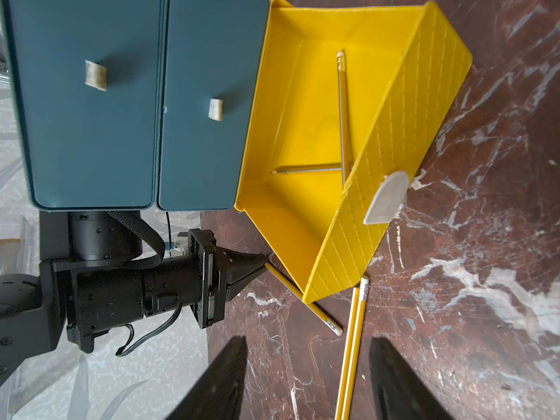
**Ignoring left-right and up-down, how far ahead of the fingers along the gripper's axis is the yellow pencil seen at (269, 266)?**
That'd be 21.3 centimeters.

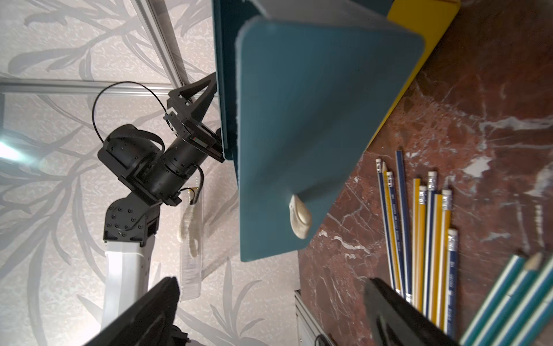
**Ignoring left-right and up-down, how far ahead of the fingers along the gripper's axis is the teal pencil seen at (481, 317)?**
That'd be 4.2 centimeters.

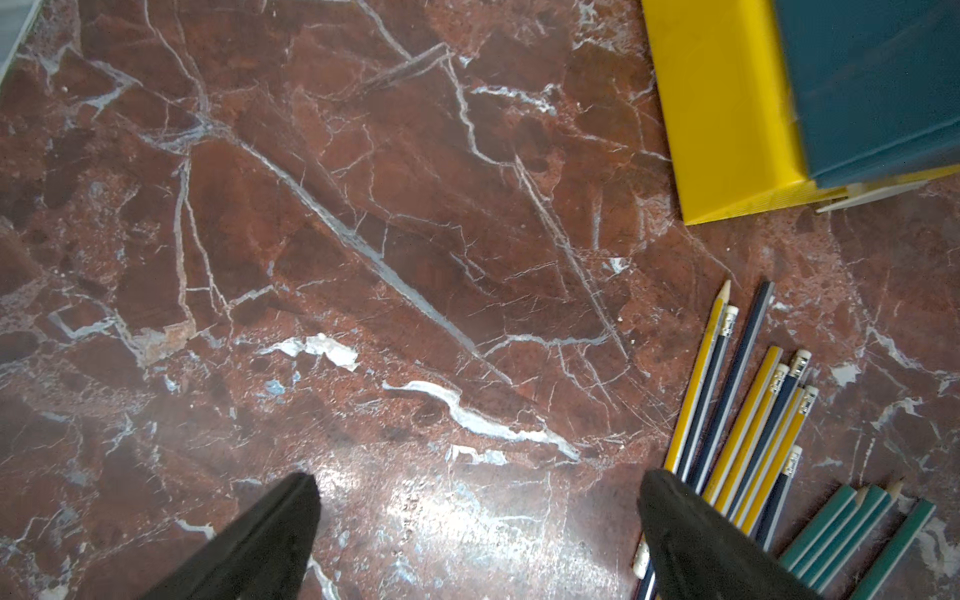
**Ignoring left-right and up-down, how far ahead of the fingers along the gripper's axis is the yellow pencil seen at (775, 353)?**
That'd be 11.7 centimeters.

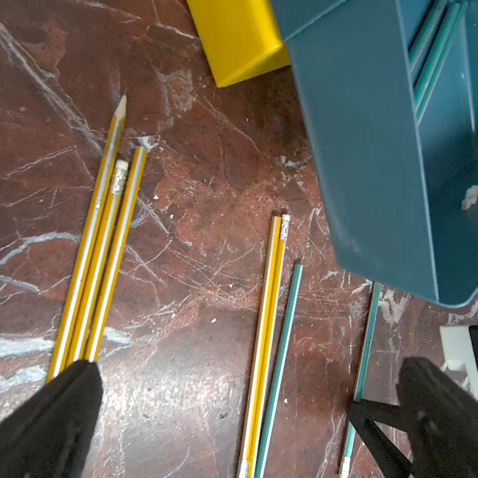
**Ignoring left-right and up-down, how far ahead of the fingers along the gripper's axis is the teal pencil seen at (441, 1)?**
That'd be 19.2 centimeters.

